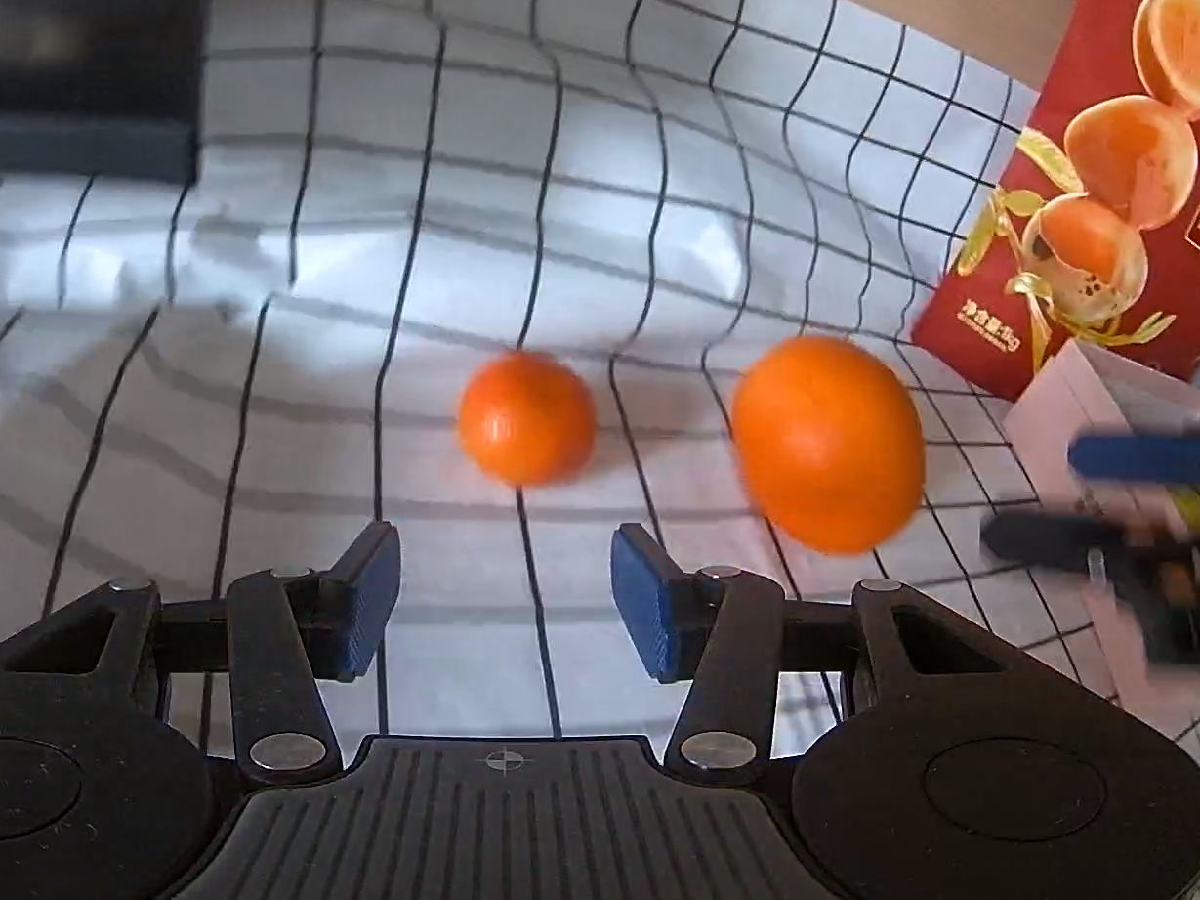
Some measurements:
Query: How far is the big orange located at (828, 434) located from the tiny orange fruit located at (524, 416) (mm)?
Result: 100 millimeters.
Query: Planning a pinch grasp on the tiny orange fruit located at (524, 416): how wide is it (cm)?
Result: 4.5 centimeters.
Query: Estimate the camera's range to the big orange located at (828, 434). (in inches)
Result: 8.7 inches.
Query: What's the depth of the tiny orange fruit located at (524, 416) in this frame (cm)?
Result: 22.8 centimeters.
